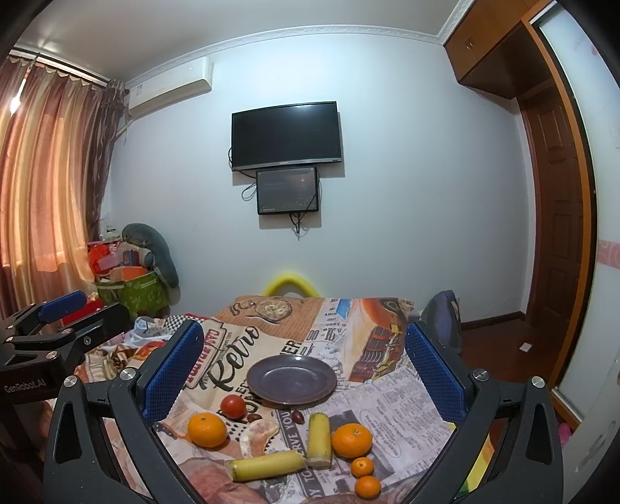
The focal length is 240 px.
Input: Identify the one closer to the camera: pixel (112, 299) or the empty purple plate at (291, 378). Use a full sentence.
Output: In this photo, of pixel (112, 299) and the empty purple plate at (291, 378), the one closer to the camera is the empty purple plate at (291, 378).
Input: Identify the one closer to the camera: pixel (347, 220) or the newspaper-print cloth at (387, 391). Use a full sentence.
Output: In this photo, of pixel (347, 220) and the newspaper-print cloth at (387, 391), the one closer to the camera is the newspaper-print cloth at (387, 391).
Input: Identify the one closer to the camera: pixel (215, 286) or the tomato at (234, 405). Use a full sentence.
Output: In this photo, of pixel (215, 286) and the tomato at (234, 405), the one closer to the camera is the tomato at (234, 405).
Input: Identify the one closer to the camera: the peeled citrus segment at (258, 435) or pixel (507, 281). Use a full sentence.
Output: In this photo, of the peeled citrus segment at (258, 435) and pixel (507, 281), the one closer to the camera is the peeled citrus segment at (258, 435).
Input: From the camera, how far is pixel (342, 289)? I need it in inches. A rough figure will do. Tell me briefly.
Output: The z-distance from the camera to pixel (342, 289) is 63 in.
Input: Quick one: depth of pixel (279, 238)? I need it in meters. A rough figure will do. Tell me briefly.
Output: The z-distance from the camera to pixel (279, 238) is 1.59 m.
